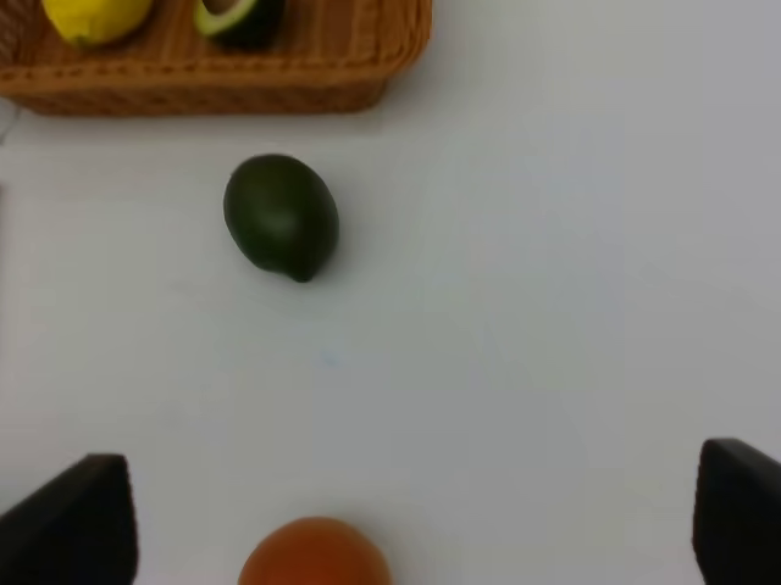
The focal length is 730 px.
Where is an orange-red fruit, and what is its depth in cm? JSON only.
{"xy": [315, 557], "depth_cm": 31.2}
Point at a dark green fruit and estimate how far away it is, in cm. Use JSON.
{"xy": [282, 216], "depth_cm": 38.8}
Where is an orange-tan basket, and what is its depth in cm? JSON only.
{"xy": [221, 89], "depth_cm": 45.0}
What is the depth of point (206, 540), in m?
0.370
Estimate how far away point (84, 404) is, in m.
0.403
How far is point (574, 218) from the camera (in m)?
0.445
